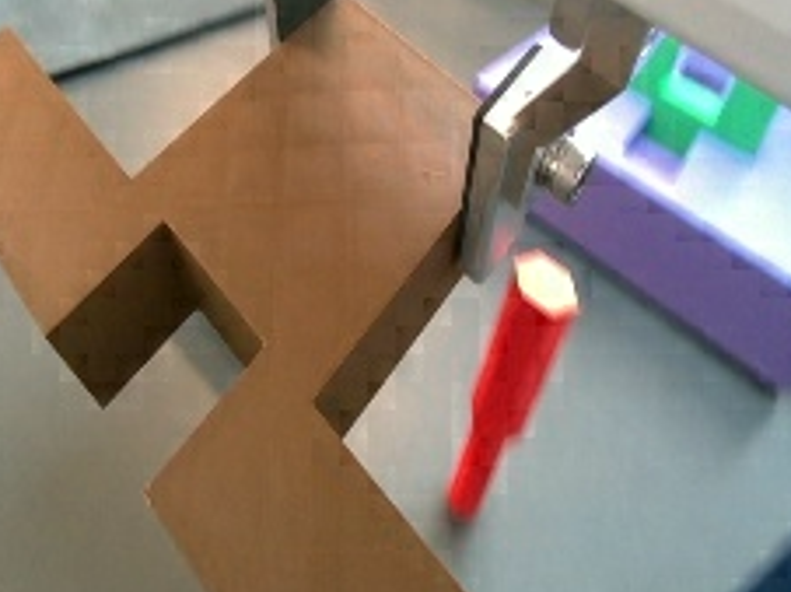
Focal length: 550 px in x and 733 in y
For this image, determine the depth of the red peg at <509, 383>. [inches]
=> Approximately 7.7 in
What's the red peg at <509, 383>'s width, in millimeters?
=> Approximately 22 mm
